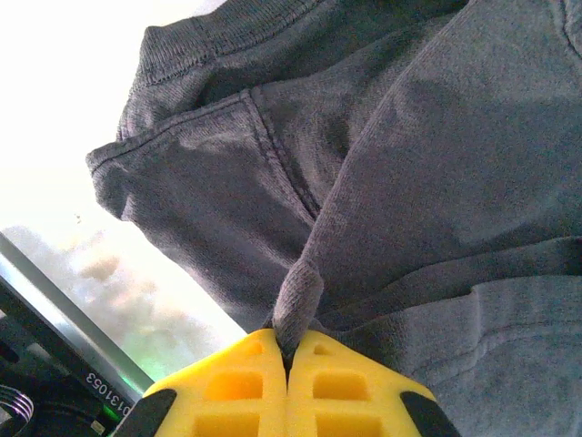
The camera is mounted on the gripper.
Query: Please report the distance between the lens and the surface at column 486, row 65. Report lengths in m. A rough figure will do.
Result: It's 0.13 meters away.
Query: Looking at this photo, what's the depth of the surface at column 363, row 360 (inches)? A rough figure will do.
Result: Estimated at 3 inches.
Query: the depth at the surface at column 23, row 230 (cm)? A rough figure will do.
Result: Looks like 16 centimeters.
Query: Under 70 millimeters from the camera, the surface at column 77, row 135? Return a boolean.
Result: false
